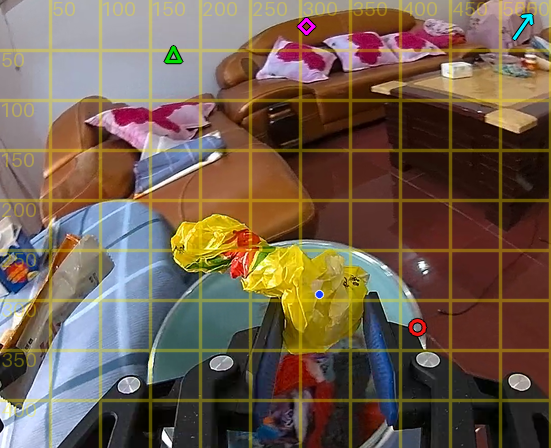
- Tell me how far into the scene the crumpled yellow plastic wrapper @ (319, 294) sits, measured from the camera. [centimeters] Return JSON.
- {"answer_cm": 10.5}
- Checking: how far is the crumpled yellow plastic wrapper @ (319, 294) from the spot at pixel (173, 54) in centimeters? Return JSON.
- {"answer_cm": 269.3}
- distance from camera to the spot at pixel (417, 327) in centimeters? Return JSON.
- {"answer_cm": 18.6}
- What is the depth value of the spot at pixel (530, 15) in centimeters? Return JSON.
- {"answer_cm": 203.4}
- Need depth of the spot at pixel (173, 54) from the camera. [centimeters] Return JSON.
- {"answer_cm": 221.7}
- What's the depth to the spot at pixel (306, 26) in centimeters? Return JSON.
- {"answer_cm": 219.6}
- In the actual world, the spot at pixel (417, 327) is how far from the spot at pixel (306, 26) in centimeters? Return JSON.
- {"answer_cm": 263.0}
